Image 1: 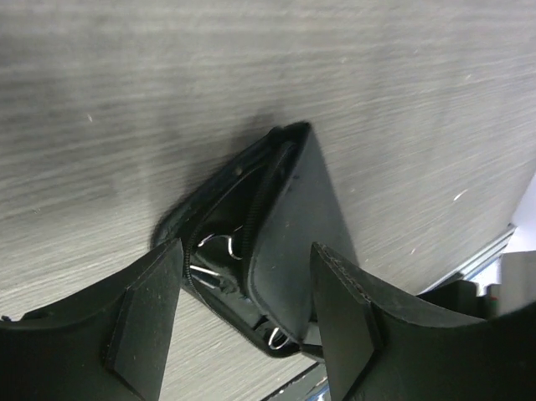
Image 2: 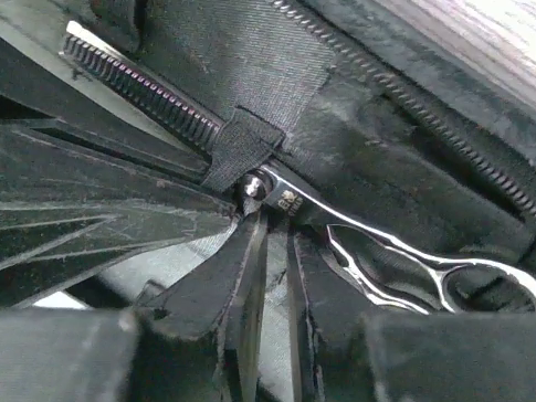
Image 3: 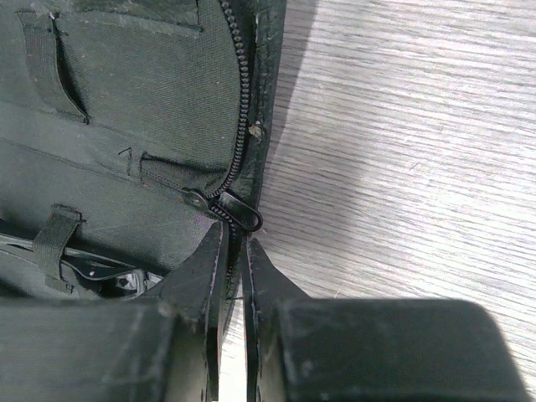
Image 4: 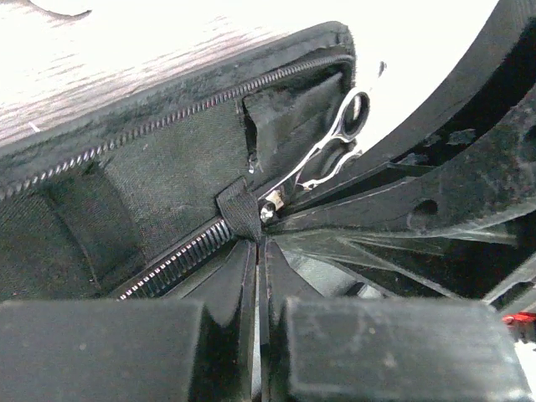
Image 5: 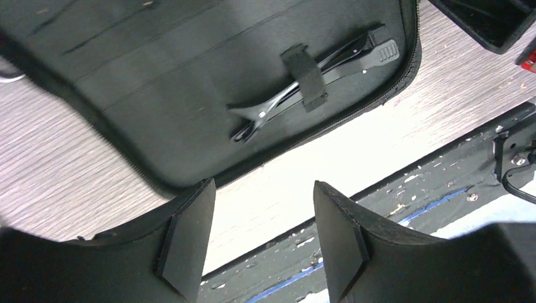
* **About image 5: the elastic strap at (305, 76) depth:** 18 cm
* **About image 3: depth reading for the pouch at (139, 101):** 14 cm
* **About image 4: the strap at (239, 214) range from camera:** 15 cm
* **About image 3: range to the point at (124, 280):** 16 cm
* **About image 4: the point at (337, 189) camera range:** 14 cm
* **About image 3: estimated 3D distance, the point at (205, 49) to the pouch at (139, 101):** 3 cm
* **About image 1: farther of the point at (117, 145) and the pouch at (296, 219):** the pouch at (296, 219)
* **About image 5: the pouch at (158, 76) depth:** 17 cm
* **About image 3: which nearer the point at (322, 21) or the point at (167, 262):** the point at (322, 21)
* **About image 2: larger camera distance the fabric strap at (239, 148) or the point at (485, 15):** the fabric strap at (239, 148)
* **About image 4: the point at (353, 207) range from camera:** 12 cm
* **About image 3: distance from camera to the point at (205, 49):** 13 cm
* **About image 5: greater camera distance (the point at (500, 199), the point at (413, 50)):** the point at (500, 199)
